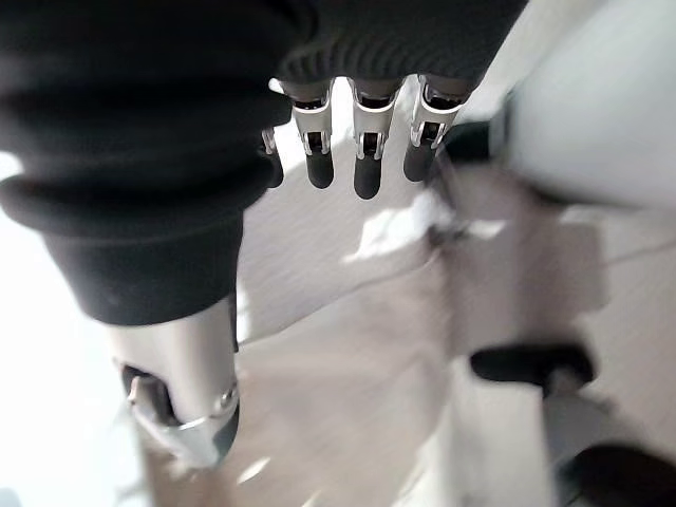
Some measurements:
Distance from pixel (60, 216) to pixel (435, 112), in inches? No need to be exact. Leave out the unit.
5
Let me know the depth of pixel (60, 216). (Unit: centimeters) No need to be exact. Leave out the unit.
7
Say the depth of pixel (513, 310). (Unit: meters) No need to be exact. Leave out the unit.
0.56
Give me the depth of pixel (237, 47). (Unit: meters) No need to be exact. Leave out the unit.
0.06
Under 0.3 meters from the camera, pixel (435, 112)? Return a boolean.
True
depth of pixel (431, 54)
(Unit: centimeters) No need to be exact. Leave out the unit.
9
